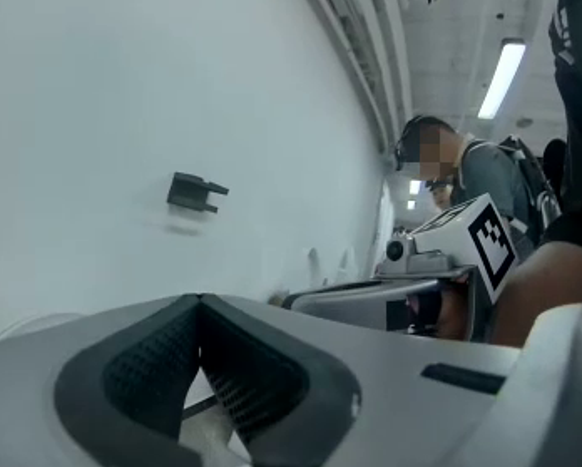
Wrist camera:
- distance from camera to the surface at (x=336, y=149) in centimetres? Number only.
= 203.3
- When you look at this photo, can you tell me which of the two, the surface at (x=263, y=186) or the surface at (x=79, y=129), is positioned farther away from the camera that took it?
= surface at (x=263, y=186)
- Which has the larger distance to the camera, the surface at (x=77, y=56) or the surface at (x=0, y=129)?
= surface at (x=77, y=56)
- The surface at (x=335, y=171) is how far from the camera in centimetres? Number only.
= 207.5
